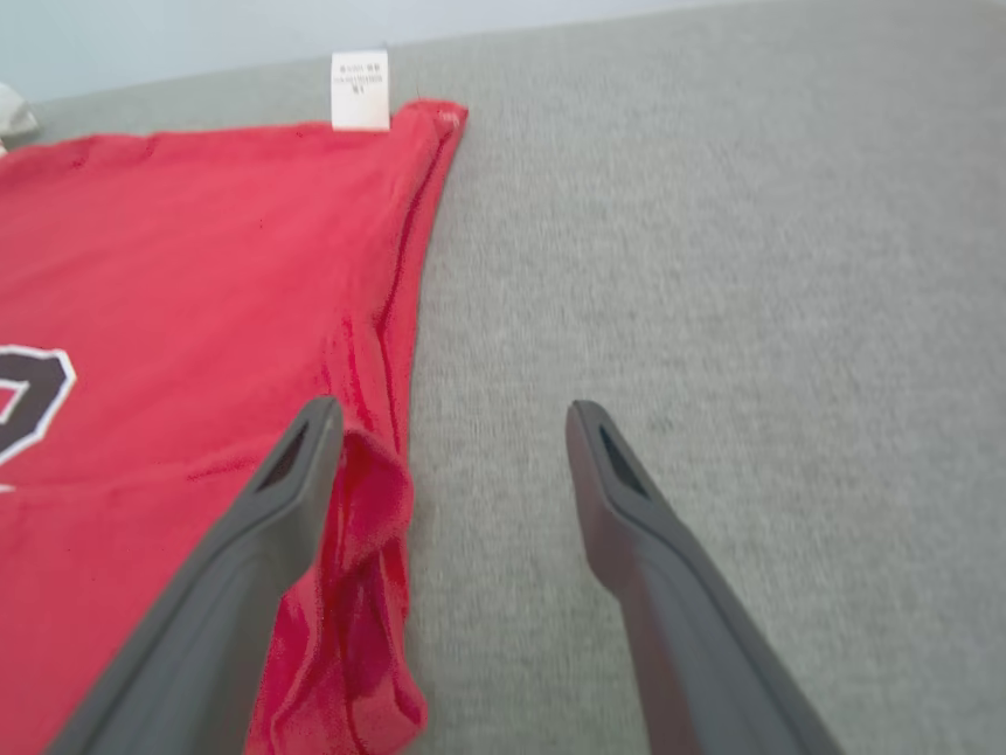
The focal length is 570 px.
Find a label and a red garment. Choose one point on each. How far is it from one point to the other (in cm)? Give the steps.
Label: at (361, 67), depth ≈ 24.4 cm
Red garment: at (81, 318), depth ≈ 20.5 cm
Offset across the image ≈ 14.7 cm
Depth offset = 24.4 - 20.5 = 3.9 cm
Total distance = √(offset across the image² + depth offset²) = √(14.7² + 3.9²) = 15.2 cm
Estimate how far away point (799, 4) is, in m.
0.321
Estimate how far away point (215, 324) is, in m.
0.193
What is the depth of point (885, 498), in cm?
13.6
